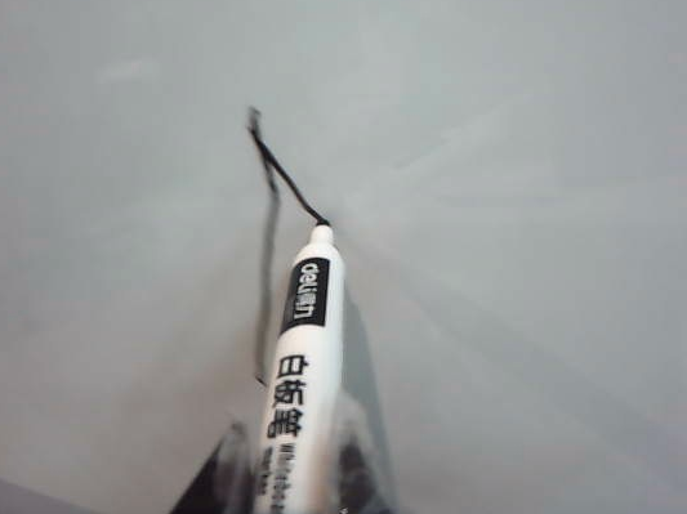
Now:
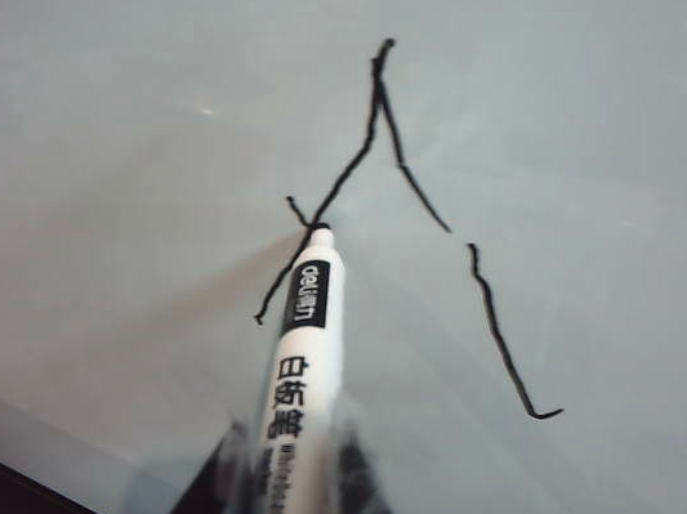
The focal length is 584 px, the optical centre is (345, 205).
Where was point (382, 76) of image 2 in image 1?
[263, 138]
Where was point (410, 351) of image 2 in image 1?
[390, 378]
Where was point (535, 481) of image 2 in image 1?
[555, 485]
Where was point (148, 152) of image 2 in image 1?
[131, 257]
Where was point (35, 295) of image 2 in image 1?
[99, 409]
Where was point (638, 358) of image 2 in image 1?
[578, 329]
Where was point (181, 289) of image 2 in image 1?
[196, 371]
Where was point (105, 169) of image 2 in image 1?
[107, 281]
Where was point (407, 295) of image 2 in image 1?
[364, 324]
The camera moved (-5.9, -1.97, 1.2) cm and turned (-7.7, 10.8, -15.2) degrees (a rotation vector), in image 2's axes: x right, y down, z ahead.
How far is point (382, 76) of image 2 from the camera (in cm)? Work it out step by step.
Same point in image 1: (263, 138)
Lens distortion: small
With the camera's turn undone = (263, 138) rotated by (7.7, -10.8, 15.2) degrees = (177, 17)
Shift in x = 177 - 382 = -205 px
Pixels from centre = 177 - 345 = -168 px
Depth = (focal length * move right - pixels from centre * move ahead) / shift = (584 * (-5.9) - (-168) * 1.2) / (-205) = (-3445.6 - (-201.6)) / (-205) = -3244 / (-205) = 15.8 cm
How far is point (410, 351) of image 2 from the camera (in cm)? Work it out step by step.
Same point in image 1: (390, 378)
Lens distortion: small
With the camera's turn undone = (390, 378) rotated by (7.7, -10.8, 15.2) degrees = (245, 289)
Shift in x = 245 - 410 = -165 px
Pixels from centre = 245 - 345 = -100 px
Depth = (focal length * move right - pixels from centre * move ahead) / shift = (584 * (-5.9) - (-100) * 1.2) / (-165) = (-3445.6 - (-120)) / (-165) = -3325.6 / (-165) = 20.2 cm
